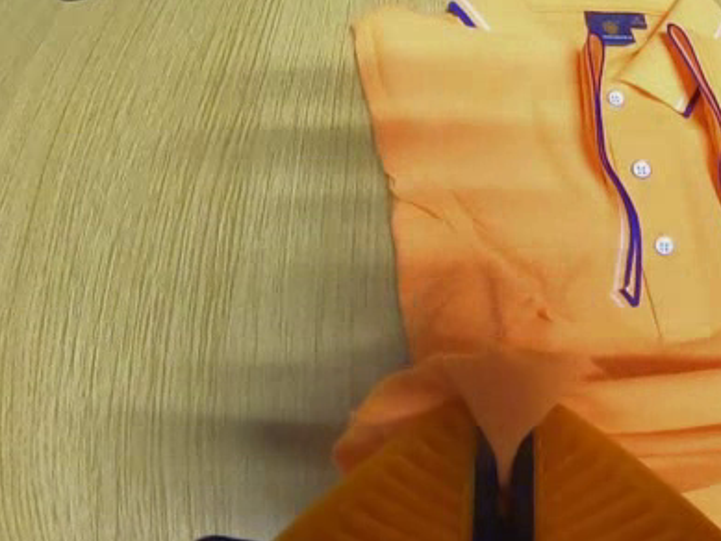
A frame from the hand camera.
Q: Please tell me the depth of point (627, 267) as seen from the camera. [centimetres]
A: It's about 23.8 centimetres away.
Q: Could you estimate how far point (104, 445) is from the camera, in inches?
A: Somewhere near 9.5 inches.
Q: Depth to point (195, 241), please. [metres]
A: 0.277 metres.
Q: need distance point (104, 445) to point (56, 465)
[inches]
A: Roughly 1.3 inches in a straight line.
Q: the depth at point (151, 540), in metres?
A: 0.222 metres, roughly.
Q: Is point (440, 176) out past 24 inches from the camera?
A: no
